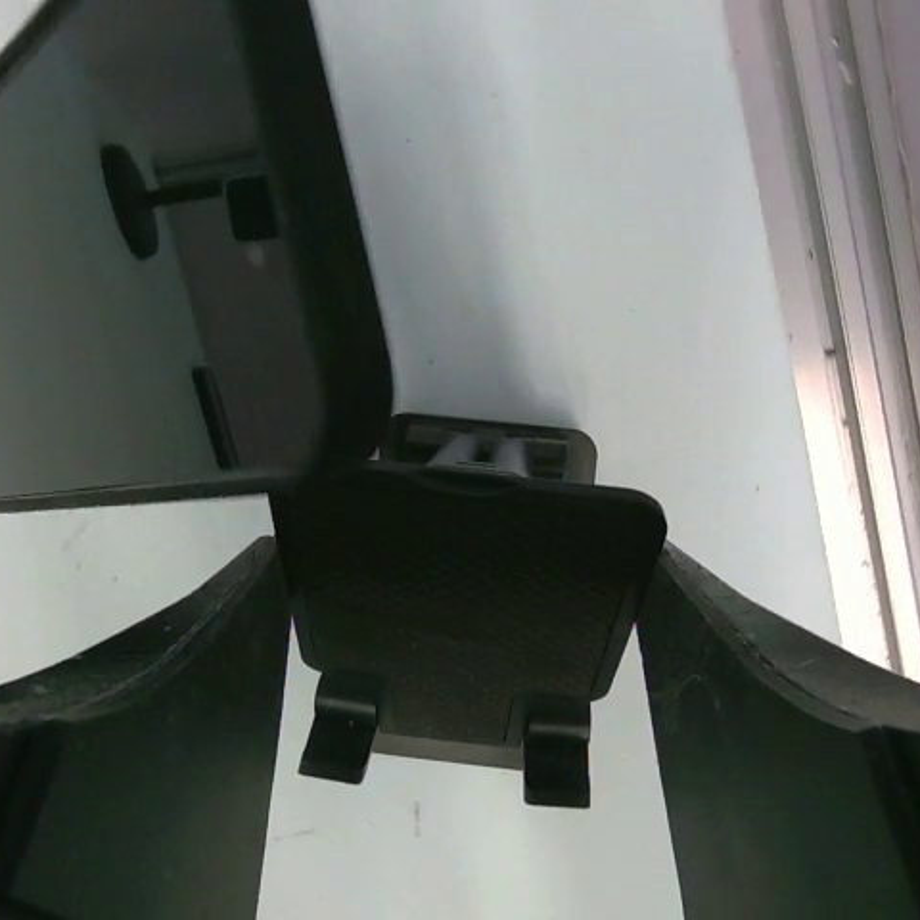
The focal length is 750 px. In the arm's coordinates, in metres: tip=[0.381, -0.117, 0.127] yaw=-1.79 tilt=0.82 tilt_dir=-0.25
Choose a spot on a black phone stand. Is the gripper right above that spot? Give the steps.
Black phone stand: at (468, 614)
Spot straight below the gripper: (470, 550)
Gap right in the picture ≈ -0.001 m
Gap up in the picture ≈ -0.011 m
Picture right, in the arm's axes = (cos(yaw), sin(yaw)) = (cos(-1.79), sin(-1.79)) = (-0.217, -0.976)
Picture up, in the arm's axes = (-sin(yaw), cos(yaw)) = (0.976, -0.217)
Move = gap right * picture right + gap up * picture up = -0.001 * (-0.217, -0.976) + (-0.011) * (0.976, -0.217) = (-0.011, 0.003) m
Goal = tip + move = (0.381, -0.117) + (-0.011, 0.003) = (0.370, -0.114) m
Length of the move = sqrt((-0.011)^2 + 0.003^2) = 0.011 m
Lined up (within 0.02 m)? 0.011 < 0.02, so yes
